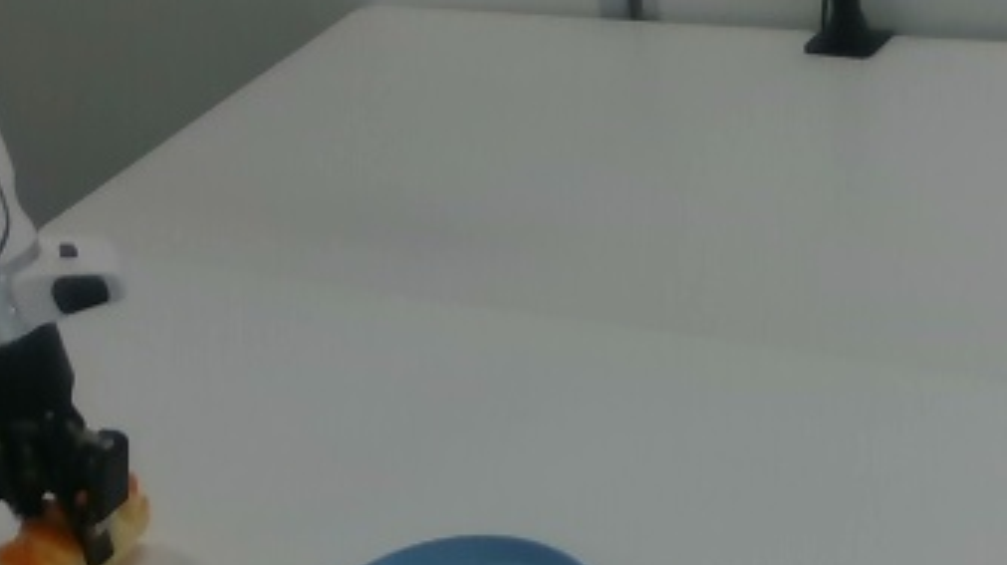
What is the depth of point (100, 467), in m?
1.137
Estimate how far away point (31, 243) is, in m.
1.098
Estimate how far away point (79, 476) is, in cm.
117.5
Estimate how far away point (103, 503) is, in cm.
115.9
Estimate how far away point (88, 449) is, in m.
1.136
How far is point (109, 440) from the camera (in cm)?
114.3
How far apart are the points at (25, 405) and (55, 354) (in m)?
0.037
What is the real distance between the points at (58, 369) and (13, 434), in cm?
6.0
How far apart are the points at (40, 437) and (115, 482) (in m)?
0.054
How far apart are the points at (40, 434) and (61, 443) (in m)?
0.016
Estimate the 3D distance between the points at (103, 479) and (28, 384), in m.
0.077
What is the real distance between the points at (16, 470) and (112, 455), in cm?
8.8
